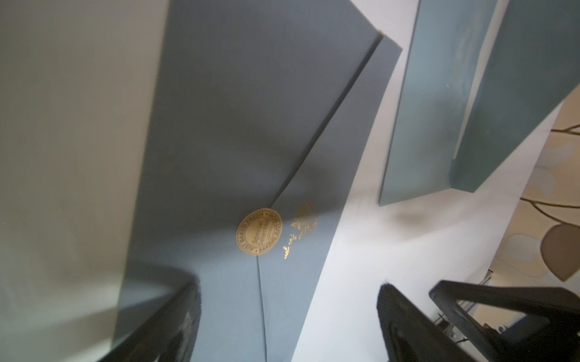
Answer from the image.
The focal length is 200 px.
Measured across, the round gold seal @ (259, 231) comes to 1.0 inches.
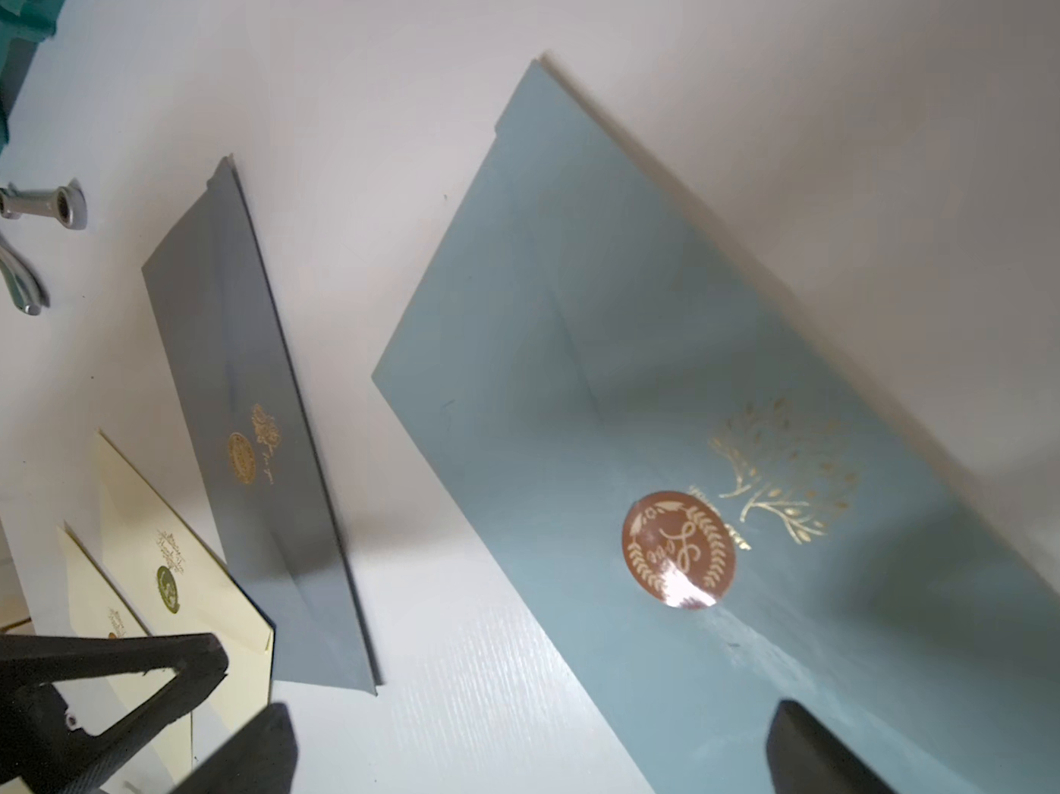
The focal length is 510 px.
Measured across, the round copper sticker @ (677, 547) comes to 1.1 inches.
